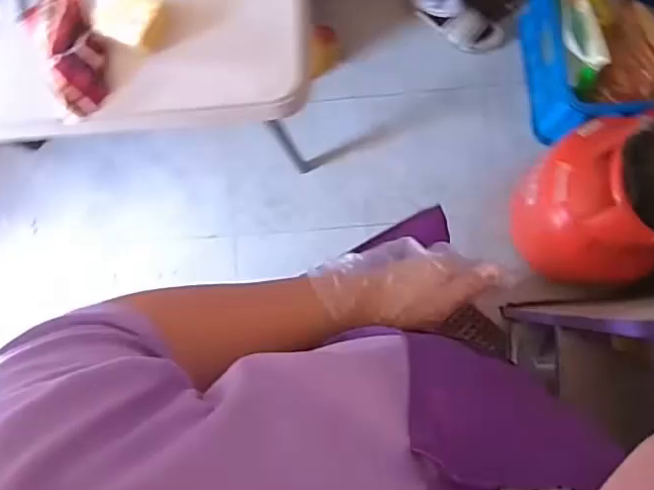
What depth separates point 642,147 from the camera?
0.799 m

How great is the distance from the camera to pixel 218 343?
42.8 centimetres

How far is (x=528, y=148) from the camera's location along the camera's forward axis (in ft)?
4.649

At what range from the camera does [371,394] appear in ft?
0.831

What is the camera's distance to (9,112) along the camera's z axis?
2.190ft

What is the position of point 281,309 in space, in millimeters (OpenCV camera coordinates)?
(-33, 47, 443)

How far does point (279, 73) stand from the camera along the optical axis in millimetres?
687

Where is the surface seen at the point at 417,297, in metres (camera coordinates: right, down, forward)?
(0.070, 0.042, 0.469)

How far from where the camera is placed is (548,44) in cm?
120.7

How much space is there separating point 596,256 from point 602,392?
0.786ft

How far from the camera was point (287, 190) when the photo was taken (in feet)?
4.415

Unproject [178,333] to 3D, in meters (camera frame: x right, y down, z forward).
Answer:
(-0.104, 0.065, 0.424)

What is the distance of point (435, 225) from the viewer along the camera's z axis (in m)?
0.726
